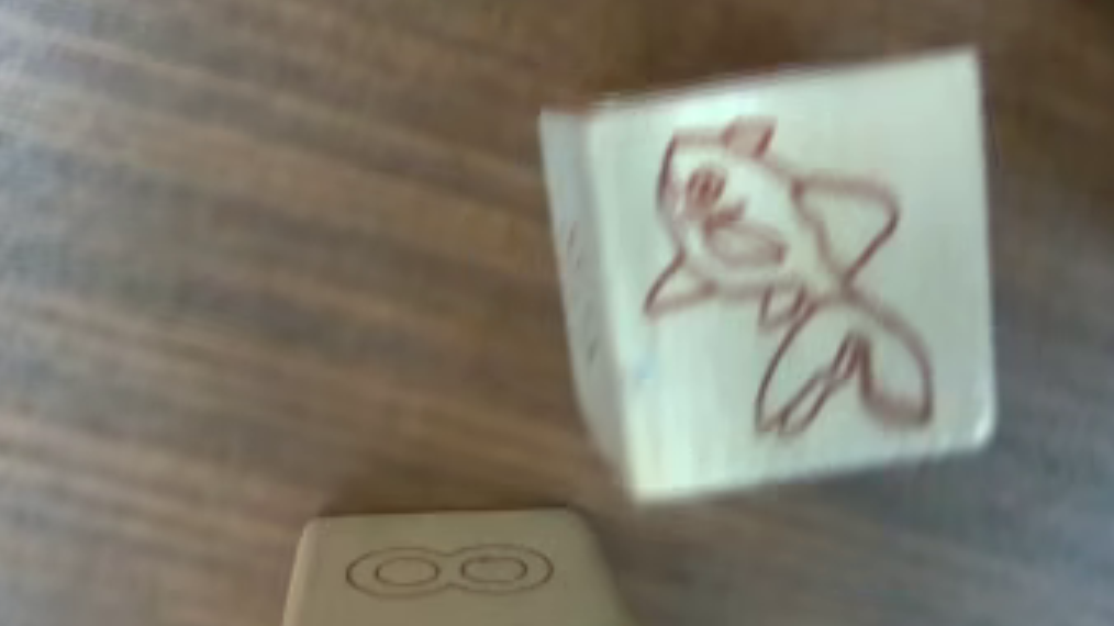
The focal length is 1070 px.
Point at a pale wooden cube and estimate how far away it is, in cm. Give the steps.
Position in the image: (766, 202)
Edges: (756, 80), (810, 476)
Size in pixels = √((810 − 756)² + (476 − 80)²) = 400 px
True size ≈ 3.1 cm
Distance = focal length × true size / size in pixels = 1070 × 3.1 / 400 = 8.3 cm
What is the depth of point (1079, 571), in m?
0.120
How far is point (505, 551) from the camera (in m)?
0.104
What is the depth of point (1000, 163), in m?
0.110
